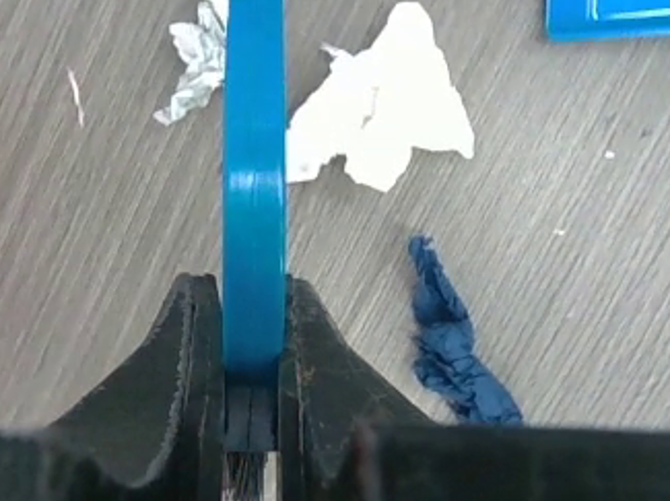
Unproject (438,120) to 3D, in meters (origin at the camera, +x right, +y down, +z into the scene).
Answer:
(0.037, -0.048, 0.300)

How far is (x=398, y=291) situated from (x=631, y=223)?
9.2 cm

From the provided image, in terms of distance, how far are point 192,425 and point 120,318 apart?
270 mm

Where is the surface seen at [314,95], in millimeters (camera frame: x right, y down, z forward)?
(-8, -58, 303)

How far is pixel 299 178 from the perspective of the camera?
0.313 meters

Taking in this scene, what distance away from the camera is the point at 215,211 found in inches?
13.00

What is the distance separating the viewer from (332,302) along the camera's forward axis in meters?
0.330

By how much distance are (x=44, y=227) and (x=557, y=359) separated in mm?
217

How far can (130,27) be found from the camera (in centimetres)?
32.3

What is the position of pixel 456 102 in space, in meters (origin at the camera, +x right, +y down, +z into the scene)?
(0.045, -0.055, 0.303)

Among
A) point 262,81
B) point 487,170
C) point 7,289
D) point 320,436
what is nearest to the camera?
point 320,436

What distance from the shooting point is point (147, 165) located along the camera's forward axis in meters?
0.330

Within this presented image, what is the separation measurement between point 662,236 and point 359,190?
4.54 inches

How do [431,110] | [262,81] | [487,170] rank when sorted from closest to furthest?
[262,81], [431,110], [487,170]

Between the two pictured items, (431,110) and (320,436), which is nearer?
(320,436)

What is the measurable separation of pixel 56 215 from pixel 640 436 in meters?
0.328

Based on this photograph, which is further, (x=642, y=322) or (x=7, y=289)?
(x=7, y=289)

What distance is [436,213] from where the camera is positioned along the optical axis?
32.2cm

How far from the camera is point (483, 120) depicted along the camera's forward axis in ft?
1.038

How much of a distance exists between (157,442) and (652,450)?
4.8 centimetres

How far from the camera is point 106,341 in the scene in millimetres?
341

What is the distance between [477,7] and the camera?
12.23 inches
